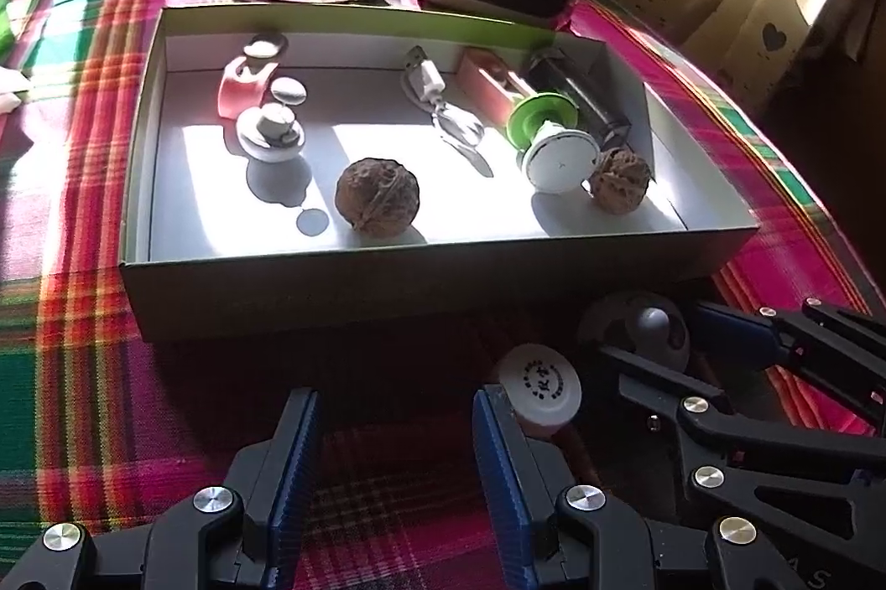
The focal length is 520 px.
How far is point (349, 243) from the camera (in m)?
0.175
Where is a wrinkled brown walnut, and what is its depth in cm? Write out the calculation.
Location: (375, 192)
Edge pixels: (336, 194), (419, 201)
Span in pixels = √((419 − 336)² + (201 − 194)²) = 83 px
True span ≈ 2.7 cm
Distance from the camera = focal length × true span / span in pixels = 520 × 2.7 / 83 = 16.9 cm
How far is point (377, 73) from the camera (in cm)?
24.8
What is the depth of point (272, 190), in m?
0.183
